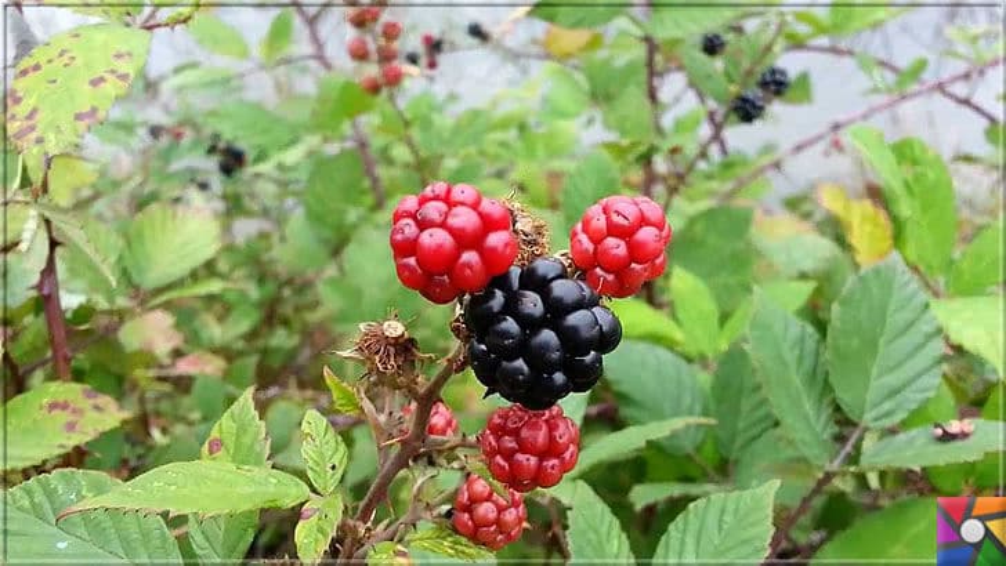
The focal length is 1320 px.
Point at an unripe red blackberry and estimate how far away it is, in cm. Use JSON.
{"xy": [451, 240], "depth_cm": 15.3}
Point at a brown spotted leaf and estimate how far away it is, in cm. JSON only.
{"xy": [71, 87], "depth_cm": 20.1}
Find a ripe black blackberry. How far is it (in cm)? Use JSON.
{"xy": [539, 334], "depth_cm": 15.7}
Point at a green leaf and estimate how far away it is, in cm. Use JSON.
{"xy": [201, 490], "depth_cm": 15.7}
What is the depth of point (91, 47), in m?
0.206
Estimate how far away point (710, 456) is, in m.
0.261
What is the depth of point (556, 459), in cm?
16.5
